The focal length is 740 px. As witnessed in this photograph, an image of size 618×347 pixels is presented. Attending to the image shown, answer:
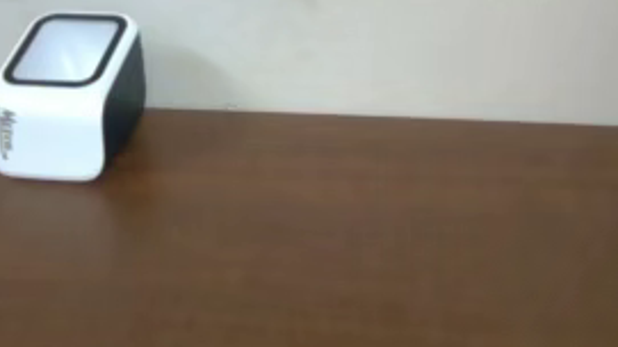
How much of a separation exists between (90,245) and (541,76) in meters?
0.37

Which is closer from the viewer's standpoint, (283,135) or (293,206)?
(293,206)

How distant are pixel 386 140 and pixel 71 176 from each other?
0.24 m

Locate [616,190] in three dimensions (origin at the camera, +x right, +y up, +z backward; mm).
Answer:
(214, -12, -507)

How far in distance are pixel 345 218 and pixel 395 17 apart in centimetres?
19.6

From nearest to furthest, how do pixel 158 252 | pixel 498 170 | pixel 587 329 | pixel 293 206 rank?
pixel 587 329, pixel 158 252, pixel 293 206, pixel 498 170

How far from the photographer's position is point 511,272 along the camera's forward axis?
422 mm

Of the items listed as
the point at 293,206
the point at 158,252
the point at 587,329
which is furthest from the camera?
the point at 293,206

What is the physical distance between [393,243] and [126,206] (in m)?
0.18

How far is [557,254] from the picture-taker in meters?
0.44

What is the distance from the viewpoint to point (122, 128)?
1.856 ft

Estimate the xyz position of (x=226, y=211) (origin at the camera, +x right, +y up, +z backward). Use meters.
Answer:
(-0.054, -0.025, -0.494)

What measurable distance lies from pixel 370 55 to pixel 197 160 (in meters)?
0.17

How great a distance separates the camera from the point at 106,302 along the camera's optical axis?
1.331ft

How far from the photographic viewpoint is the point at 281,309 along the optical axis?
39.8cm

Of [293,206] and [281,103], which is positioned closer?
[293,206]

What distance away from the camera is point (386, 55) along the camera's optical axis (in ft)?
2.00

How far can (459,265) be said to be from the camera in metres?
0.43

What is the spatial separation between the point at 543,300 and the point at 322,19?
1.002 feet

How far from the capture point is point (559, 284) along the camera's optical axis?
0.41 m

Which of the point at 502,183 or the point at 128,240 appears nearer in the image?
the point at 128,240

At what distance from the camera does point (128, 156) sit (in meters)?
0.57

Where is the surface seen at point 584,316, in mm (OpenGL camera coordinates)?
(147, -76, -386)
